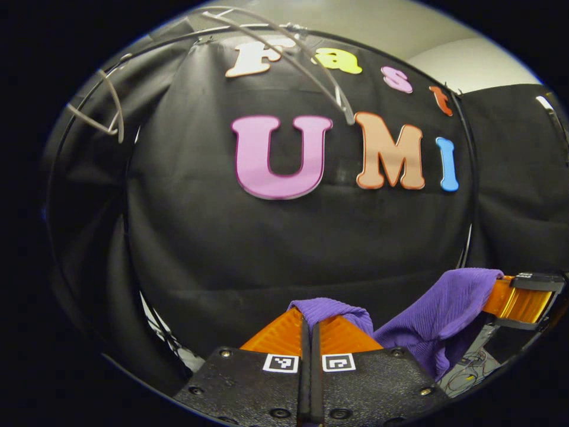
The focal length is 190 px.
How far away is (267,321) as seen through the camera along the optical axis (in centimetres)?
48.8

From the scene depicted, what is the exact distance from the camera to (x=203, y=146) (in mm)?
480

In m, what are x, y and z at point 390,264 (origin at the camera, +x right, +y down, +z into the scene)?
(0.356, 0.200, 0.548)

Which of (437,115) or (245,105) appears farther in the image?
(437,115)

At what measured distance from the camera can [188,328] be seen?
17.04 inches

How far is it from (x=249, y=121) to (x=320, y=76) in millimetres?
337

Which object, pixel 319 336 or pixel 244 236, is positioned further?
pixel 244 236

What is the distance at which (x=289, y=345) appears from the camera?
79 mm

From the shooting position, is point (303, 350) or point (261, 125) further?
point (261, 125)

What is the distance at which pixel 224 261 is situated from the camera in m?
0.479

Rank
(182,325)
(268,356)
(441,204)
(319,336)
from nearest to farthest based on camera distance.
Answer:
(268,356) → (319,336) → (182,325) → (441,204)

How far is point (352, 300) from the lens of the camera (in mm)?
536

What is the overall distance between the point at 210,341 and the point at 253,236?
43.5 centimetres

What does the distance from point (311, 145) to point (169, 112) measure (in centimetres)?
48.8

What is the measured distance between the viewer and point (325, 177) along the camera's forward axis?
1.720 feet

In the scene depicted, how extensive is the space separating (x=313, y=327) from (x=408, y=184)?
2.067ft

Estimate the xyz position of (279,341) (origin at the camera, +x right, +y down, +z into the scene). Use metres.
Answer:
(-0.006, 0.080, 0.083)

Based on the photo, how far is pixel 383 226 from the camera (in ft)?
1.776

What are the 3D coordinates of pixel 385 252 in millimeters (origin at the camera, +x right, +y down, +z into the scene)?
(327, 146, 544)

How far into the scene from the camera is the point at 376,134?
0.509 meters

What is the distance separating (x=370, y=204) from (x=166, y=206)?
599 mm

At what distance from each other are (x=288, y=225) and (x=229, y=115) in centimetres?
42.1

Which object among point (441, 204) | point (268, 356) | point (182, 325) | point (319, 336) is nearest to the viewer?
point (268, 356)
